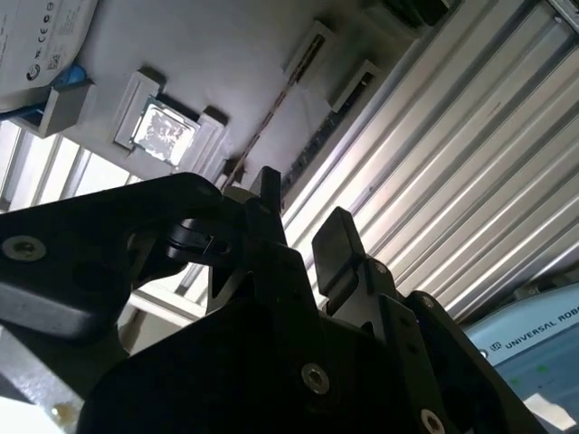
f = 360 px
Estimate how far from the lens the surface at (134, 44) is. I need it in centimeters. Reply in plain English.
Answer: The surface at (134, 44) sits 22.1 cm from the camera.
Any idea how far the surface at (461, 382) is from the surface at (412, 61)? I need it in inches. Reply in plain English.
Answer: Taking depth into account, the surface at (461, 382) and the surface at (412, 61) are 8.2 in apart.
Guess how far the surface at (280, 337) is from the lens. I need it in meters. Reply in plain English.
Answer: The surface at (280, 337) has a depth from the camera of 0.068 m.
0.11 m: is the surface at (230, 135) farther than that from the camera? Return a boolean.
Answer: True
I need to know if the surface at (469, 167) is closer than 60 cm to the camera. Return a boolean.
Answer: True
